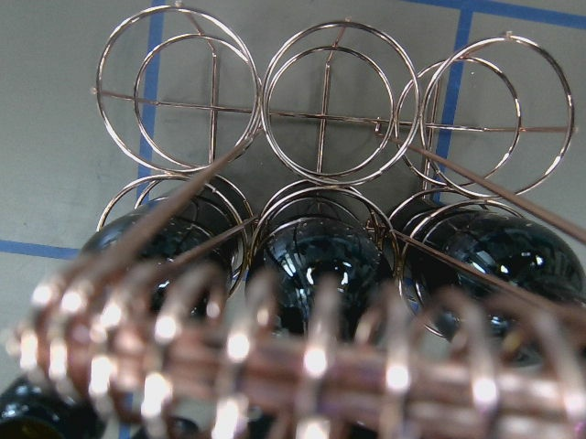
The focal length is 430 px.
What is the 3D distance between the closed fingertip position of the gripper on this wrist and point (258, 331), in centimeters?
3.3

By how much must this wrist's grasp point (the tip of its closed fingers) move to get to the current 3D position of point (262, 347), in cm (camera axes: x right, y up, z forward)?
(-2.2, 1.8, -2.8)

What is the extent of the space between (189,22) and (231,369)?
286 millimetres

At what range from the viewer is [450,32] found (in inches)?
13.08

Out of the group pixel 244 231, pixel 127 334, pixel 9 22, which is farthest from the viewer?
pixel 9 22

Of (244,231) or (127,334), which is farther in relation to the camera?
(244,231)

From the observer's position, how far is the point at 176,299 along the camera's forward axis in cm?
16.7

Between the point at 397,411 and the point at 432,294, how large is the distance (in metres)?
0.115

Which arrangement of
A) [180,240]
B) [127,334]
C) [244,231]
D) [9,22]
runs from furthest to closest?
[9,22]
[244,231]
[180,240]
[127,334]

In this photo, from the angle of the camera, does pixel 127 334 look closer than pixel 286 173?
Yes

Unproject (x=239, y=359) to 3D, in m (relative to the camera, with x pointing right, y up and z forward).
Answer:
(-0.017, -0.044, 0.133)

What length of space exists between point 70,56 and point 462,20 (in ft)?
1.007

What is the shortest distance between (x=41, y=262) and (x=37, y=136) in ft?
0.345

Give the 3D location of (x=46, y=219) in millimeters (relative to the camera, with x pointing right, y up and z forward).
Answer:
(-206, 0, 353)

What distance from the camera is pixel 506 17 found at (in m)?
0.331

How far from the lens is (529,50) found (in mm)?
336

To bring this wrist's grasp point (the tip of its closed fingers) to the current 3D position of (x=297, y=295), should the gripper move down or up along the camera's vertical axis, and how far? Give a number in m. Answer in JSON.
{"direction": "up", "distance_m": 0.025}

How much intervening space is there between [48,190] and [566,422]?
0.370 m

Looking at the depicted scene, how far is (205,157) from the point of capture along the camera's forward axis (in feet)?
1.135

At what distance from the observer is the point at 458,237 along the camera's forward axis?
212 millimetres

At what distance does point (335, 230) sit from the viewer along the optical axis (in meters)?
0.202

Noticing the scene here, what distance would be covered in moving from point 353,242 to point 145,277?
91mm

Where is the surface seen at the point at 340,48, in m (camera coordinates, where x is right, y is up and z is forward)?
(0.035, 0.133, 0.331)

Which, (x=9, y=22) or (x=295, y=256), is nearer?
(x=295, y=256)

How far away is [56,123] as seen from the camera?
13.37 inches

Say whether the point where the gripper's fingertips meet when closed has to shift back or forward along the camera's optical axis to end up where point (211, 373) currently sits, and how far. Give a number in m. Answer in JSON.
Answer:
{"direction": "back", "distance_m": 0.026}

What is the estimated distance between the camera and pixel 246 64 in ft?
1.092
